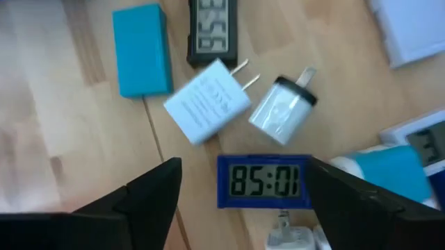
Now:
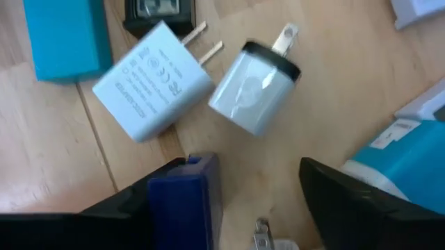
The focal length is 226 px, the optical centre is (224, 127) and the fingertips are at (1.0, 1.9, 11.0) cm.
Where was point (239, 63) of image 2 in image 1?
[272, 92]
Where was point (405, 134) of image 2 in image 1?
[382, 149]
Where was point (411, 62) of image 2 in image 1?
[399, 96]
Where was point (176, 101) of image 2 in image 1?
[226, 117]
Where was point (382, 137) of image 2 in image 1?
[367, 149]
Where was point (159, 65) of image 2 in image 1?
[214, 90]
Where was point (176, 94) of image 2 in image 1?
[226, 112]
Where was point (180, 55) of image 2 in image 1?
[230, 84]
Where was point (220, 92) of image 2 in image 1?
[258, 112]
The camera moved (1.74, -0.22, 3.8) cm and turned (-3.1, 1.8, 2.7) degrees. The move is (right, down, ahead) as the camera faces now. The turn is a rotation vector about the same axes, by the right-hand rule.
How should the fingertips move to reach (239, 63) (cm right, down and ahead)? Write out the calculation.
In image 1: (272, 92)
Lens distortion: small
Corrected for the turn = (272, 92) rotated by (3.1, -1.8, -2.7) degrees = (263, 78)
Shift in x = 263 - 239 = 24 px
Pixels from centre = 263 - 224 = 39 px
Depth = (focal length * move right - pixels from centre * move ahead) / shift = (226 * 1.74 - 39 * 3.8) / 24 = (393.24 - 148.2) / 24 = 245.04 / 24 = 10.2 cm
Right of the camera = (x - centre x) * depth / focal length = (239 - 224) * 10.2 / 226 = 0.7 cm
Down from the camera = (y - centre y) * depth / focal length = (63 - 127) * 10.2 / 226 = -2.9 cm
From the fingertips = (right, down, depth) - fingertips = (0.7, -2.9, 10.2) - (1.0, 1.9, 11.0) = (-0.3, -4.8, -0.8) cm
Would the fingertips close on that exact spot? no
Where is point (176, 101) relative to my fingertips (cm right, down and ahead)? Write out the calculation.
In image 1: (226, 117)
Lens distortion: small
Corrected for the turn = (226, 117) rotated by (3.1, -1.8, -2.7) degrees = (218, 105)
Shift in x = 218 - 176 = 42 px
Pixels from centre = 218 - 224 = -6 px
Depth = (focal length * move right - pixels from centre * move ahead) / shift = (226 * 1.74 - (-6) * 3.8) / 42 = (393.24 - (-22.8)) / 42 = 416.04 / 42 = 9.9 cm
Right of the camera = (x - centre x) * depth / focal length = (176 - 224) * 9.9 / 226 = -2.1 cm
Down from the camera = (y - centre y) * depth / focal length = (101 - 127) * 9.9 / 226 = -1.1 cm
From the fingertips = (right, down, depth) - fingertips = (-2.1, -1.1, 9.9) - (1.0, 1.9, 11.0) = (-3.1, -3.0, -1.1) cm
Would the fingertips close on that exact spot? no
